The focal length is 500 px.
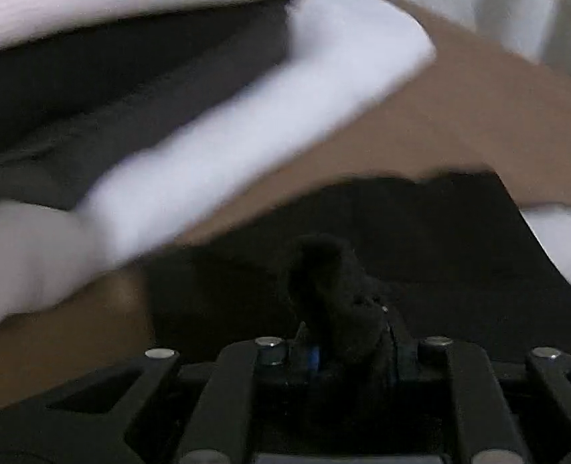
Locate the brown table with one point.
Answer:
[509, 110]

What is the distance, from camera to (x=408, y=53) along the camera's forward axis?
0.355 m

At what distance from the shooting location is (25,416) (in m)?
0.073

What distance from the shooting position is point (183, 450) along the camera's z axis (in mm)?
69

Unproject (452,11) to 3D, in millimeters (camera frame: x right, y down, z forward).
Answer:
(255, -351, 702)

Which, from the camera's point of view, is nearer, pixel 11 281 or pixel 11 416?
pixel 11 416

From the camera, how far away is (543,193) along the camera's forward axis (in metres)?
0.290

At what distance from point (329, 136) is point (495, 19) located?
1.713 feet

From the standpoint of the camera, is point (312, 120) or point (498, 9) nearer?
point (312, 120)

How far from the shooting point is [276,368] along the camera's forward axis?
0.103 metres

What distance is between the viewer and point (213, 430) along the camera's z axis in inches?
2.91

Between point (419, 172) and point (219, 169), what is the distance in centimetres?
11.8

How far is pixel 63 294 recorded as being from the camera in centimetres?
21.9

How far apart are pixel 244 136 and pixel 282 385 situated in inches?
7.48

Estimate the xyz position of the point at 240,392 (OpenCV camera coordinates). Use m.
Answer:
(-0.008, 0.028, 0.086)

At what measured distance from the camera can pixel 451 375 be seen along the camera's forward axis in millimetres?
88

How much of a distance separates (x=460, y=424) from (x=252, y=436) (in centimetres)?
3.3
